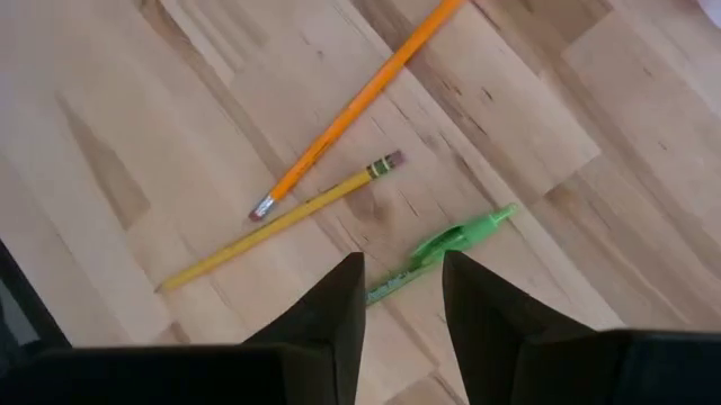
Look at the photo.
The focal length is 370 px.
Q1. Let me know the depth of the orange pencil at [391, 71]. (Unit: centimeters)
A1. approx. 19.2 cm

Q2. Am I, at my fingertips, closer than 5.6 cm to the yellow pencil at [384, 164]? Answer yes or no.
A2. no

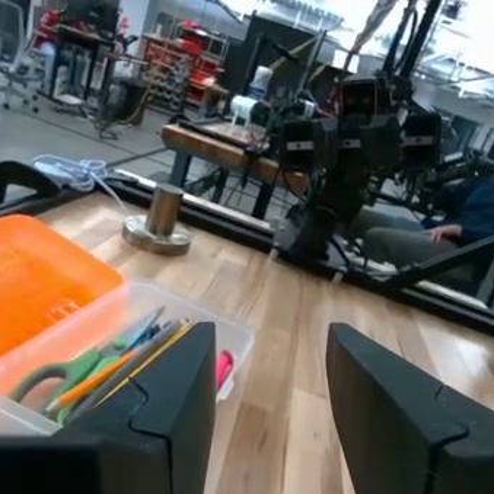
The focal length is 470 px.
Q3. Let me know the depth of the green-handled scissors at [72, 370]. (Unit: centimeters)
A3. approx. 33.5 cm

